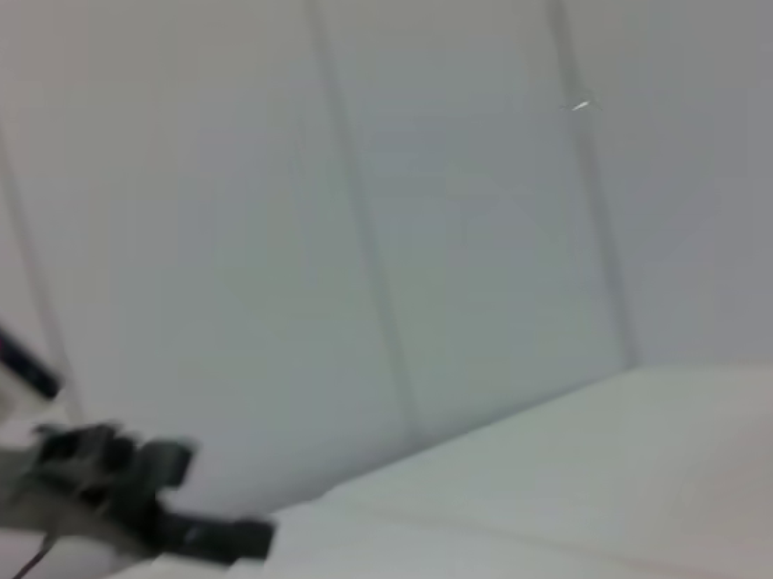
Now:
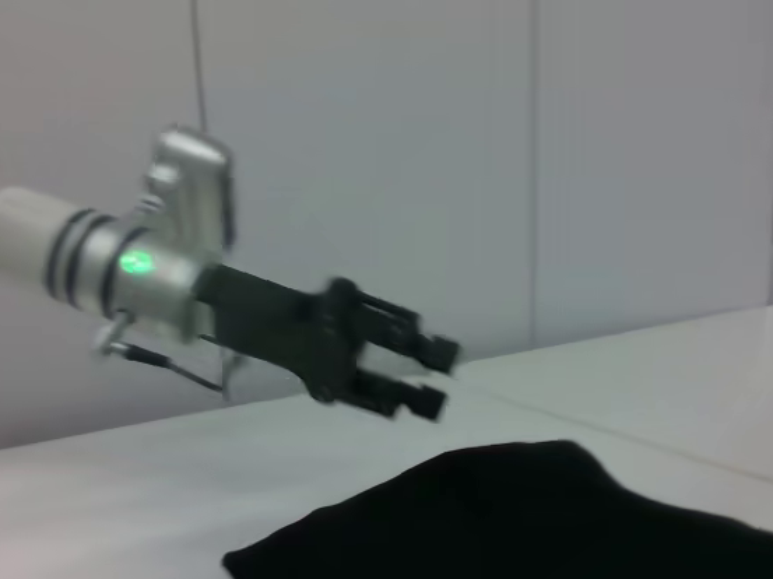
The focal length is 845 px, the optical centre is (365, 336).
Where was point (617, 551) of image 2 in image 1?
out of view
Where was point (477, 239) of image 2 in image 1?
[345, 357]
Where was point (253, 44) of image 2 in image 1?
[88, 210]
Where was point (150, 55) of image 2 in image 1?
out of view
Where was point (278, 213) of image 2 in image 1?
[139, 368]
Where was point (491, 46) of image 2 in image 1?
[324, 176]
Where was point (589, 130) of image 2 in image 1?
[432, 237]
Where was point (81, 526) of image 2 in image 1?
out of view
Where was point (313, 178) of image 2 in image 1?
[170, 327]
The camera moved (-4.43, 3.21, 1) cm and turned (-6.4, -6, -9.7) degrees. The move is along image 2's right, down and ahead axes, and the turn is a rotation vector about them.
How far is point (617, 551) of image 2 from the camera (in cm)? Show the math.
In image 1: out of view, so can't triangulate
Depth by eye ~ 46.3 cm
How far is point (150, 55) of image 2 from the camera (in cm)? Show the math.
In image 1: out of view, so can't triangulate
Depth by eye ~ 82.4 cm
